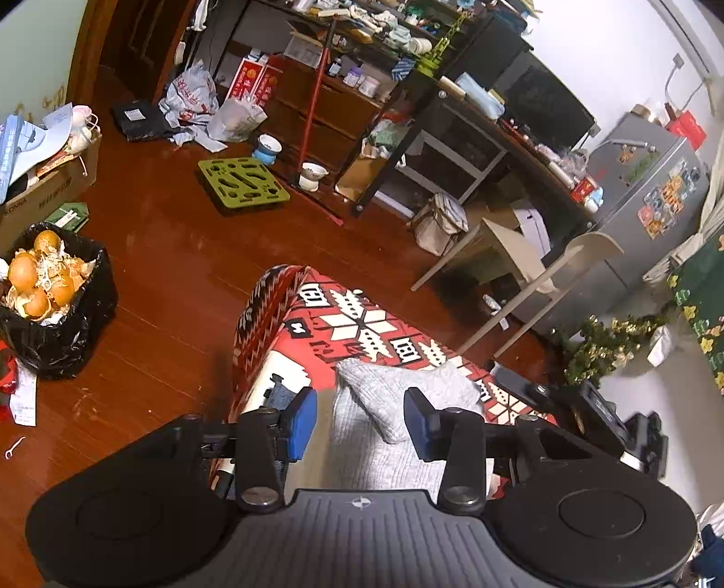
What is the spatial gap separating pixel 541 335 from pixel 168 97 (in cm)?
243.3

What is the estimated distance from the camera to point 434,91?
118.3cm

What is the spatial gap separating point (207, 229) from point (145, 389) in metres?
0.586

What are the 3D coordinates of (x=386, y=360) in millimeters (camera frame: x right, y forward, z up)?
(27, 382, -75)

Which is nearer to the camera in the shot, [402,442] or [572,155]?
[402,442]

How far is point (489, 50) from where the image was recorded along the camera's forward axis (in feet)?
3.614

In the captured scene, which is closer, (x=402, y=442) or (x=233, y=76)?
(x=402, y=442)

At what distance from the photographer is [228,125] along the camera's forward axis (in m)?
1.394

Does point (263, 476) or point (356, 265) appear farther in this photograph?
point (356, 265)

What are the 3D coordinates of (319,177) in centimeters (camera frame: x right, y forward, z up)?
(-19.5, 151.0, 53.6)

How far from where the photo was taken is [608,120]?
1.450 metres

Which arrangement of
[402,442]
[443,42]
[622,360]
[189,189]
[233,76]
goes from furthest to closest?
1. [233,76]
2. [622,360]
3. [443,42]
4. [189,189]
5. [402,442]

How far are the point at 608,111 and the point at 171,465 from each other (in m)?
2.302

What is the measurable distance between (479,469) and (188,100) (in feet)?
6.039

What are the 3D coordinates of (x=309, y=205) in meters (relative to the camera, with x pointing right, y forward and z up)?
(-0.228, 1.446, 0.385)

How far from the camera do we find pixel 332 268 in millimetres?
1257

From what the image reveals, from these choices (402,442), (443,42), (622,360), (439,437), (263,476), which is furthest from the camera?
(622,360)

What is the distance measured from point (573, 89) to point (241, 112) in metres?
1.758

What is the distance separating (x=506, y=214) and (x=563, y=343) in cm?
77.6

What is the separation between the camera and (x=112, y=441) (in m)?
0.518

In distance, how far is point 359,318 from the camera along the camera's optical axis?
402mm

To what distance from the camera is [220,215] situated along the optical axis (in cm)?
111.3

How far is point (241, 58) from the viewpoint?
5.030ft
